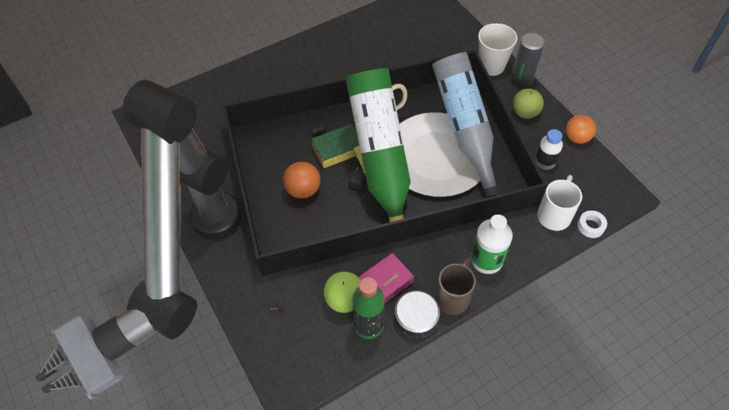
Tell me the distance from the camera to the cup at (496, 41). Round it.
Maybe 1.6 meters.
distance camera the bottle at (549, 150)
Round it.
I'd say 1.4 meters.
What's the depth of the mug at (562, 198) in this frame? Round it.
Roughly 1.4 meters.
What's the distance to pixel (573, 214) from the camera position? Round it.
It's about 1.3 meters away.
